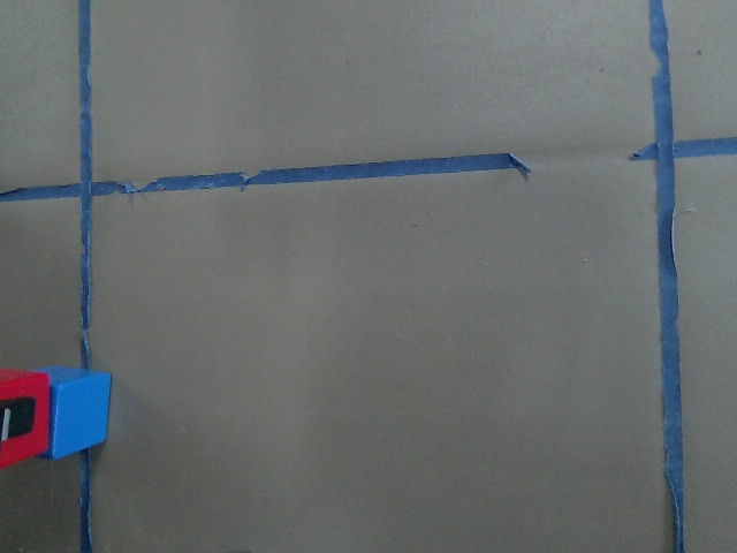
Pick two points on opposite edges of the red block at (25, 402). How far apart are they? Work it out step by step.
True size: about 5.2 cm
Opposite edges: (25, 371), (25, 459)
Size in pixels = 459 - 371 = 88 px
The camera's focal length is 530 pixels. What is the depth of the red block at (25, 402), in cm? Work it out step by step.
Distance from the camera = focal length * true size / size in pixels = 530 * 5.2 / 88 = 31.3 cm
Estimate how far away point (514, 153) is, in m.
0.334
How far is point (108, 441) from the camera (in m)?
0.386
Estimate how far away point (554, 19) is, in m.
0.331
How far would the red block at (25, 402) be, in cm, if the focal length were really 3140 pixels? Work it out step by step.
Distance from the camera = focal length * true size / size in pixels = 3140 * 5.2 / 88 = 185.5 cm
